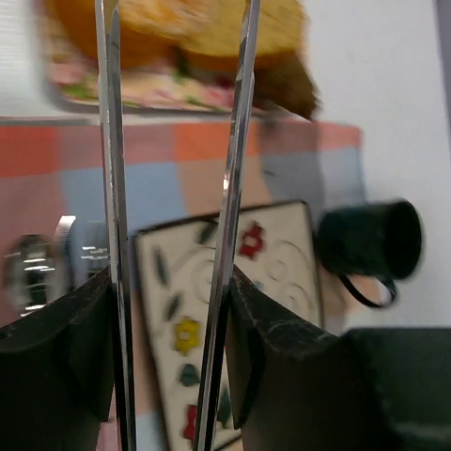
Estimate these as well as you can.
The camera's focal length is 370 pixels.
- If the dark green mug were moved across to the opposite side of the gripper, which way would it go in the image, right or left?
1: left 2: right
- 1: left
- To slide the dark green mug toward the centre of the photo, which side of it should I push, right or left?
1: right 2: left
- 1: right
